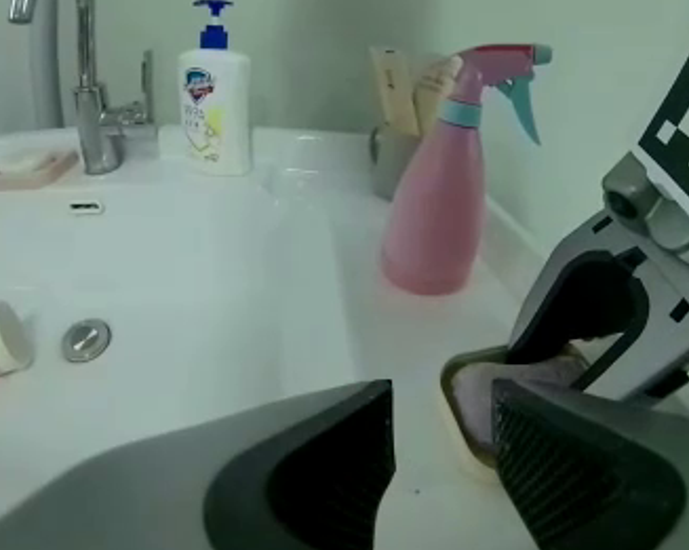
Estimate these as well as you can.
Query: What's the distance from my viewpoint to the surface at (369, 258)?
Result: I'd estimate 30.4cm.
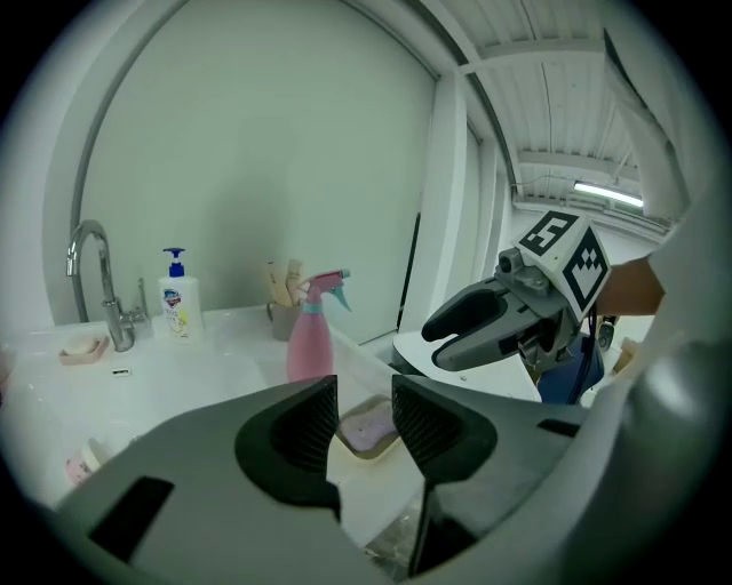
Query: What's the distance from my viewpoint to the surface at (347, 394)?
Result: I'd estimate 27.4cm.
